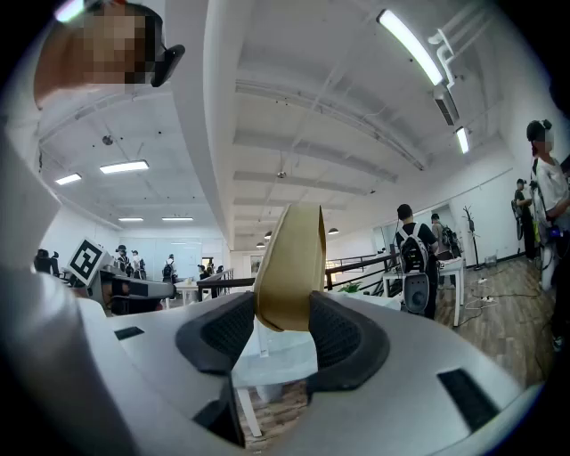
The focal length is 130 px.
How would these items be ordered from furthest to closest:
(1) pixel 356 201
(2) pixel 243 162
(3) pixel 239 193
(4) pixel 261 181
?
(1) pixel 356 201 > (3) pixel 239 193 > (4) pixel 261 181 > (2) pixel 243 162

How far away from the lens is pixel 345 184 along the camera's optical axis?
187.78 inches

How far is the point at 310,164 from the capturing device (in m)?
3.589

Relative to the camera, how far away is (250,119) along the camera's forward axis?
2126 mm

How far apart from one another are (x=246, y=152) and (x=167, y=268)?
4.264 m

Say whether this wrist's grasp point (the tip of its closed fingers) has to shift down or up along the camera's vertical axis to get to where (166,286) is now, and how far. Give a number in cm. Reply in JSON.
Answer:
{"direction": "down", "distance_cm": 5.1}

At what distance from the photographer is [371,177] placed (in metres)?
4.252

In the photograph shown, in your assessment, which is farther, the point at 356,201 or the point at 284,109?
the point at 356,201

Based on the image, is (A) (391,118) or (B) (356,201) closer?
(A) (391,118)

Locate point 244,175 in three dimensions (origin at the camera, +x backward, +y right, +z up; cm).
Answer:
(-377.9, -119.1, 143.7)

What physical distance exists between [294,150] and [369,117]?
169.5cm

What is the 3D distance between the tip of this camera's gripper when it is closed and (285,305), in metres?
0.017

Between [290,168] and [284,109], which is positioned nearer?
[284,109]

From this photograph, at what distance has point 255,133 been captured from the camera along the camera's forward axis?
243.4 centimetres

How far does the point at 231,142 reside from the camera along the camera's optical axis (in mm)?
2378

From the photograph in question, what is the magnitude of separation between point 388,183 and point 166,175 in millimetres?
7685

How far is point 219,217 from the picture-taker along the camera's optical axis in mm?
2685

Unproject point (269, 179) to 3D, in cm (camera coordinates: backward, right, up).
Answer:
(-401.9, -46.9, 135.5)

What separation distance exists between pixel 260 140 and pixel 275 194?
8.442 ft

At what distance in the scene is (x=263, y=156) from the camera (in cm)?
318.3

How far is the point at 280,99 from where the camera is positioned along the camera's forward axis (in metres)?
1.593

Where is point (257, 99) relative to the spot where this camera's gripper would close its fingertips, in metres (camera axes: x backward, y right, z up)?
(-1.638, -0.439, 2.120)

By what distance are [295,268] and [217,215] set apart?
2785mm

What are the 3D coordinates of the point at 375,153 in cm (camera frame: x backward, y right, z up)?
(-306.2, 250.7, 192.9)

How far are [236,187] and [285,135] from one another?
2480 mm

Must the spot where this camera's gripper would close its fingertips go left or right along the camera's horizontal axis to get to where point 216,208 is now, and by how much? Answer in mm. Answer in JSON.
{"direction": "left", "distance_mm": 1202}

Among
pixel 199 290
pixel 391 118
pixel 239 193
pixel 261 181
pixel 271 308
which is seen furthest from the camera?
pixel 239 193
